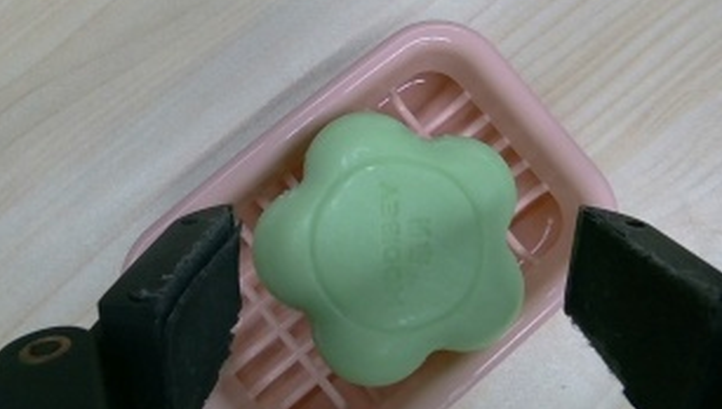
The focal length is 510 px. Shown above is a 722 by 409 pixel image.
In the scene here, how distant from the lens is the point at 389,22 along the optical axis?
173mm

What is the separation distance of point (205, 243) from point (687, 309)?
7.1cm

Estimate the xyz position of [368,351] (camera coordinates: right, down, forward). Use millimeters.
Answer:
(2, 33, 113)

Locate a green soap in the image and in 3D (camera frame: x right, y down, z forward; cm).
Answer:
(386,247), at (0.6, 1.0, 11.3)

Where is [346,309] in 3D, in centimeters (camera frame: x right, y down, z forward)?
(-0.3, 2.3, 11.2)

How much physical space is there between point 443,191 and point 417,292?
23mm

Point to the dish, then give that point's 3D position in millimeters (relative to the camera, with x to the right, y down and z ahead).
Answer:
(567, 165), at (57, -11, 140)

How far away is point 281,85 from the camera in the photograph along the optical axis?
16.9 centimetres

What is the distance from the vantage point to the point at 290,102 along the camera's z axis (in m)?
0.169

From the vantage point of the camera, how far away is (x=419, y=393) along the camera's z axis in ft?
0.435

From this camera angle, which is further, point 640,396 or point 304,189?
point 304,189

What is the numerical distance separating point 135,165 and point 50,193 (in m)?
0.029

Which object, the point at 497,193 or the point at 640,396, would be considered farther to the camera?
the point at 497,193

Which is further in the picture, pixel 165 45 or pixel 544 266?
pixel 165 45

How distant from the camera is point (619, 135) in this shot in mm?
173

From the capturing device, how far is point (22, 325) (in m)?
0.159

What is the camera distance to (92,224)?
0.535ft

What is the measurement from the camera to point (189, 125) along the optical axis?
16.7 cm

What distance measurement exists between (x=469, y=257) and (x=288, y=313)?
0.059 meters
